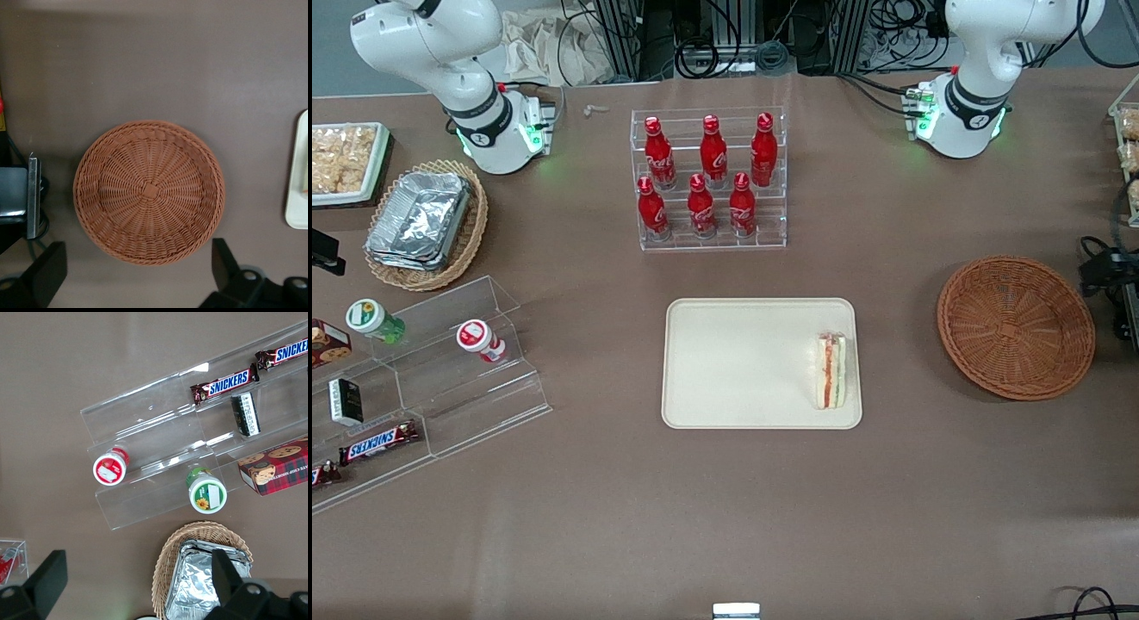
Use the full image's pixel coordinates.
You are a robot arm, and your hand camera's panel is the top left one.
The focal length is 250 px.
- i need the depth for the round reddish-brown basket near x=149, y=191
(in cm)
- Around 52.4 cm.
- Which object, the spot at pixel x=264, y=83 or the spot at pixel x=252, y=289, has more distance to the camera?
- Probably the spot at pixel x=264, y=83.
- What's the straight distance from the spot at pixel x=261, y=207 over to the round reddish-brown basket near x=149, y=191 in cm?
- Roughly 24.9 cm in a straight line.
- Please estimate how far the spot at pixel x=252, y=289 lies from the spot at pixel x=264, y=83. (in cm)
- I get 48.2 cm.
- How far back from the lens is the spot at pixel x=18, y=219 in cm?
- About 48.2 cm from the camera.
